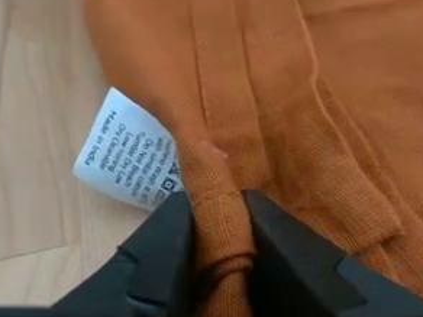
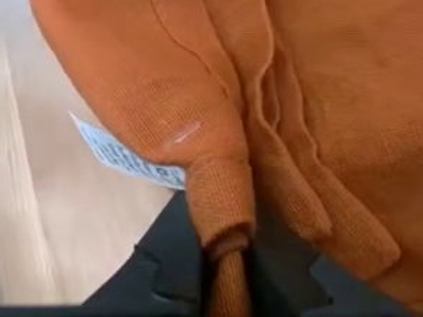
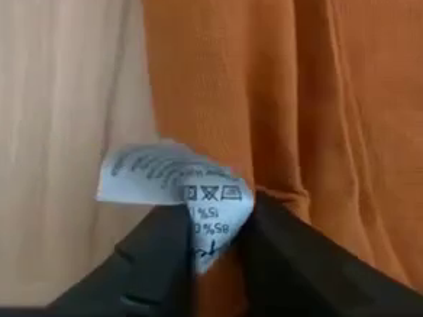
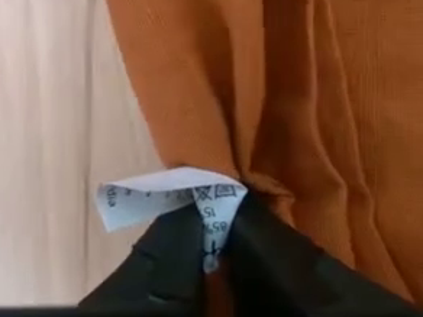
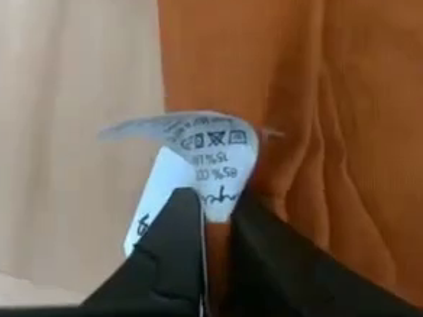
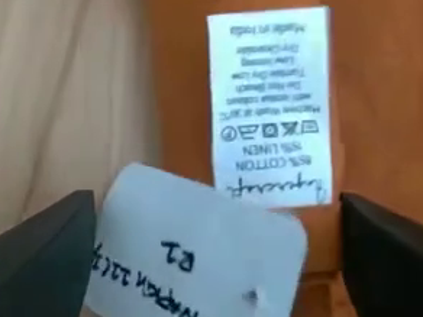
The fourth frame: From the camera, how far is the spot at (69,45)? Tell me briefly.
Looks like 111 mm.
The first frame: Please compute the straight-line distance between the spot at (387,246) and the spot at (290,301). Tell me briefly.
50 mm
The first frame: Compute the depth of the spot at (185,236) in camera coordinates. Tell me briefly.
83 mm, roughly.
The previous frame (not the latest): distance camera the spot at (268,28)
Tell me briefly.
110 mm or so.
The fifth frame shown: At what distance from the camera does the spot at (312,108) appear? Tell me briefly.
110 mm.
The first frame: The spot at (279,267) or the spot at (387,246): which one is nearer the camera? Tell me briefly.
the spot at (279,267)
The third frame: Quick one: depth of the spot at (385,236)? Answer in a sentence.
The camera is 105 mm from the spot at (385,236).
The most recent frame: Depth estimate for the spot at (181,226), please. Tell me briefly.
Roughly 98 mm.
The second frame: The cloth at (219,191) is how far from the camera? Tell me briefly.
Approximately 90 mm.
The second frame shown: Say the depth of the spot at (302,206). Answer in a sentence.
It's roughly 103 mm from the lens.
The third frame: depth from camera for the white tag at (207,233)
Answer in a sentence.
The depth is 90 mm.
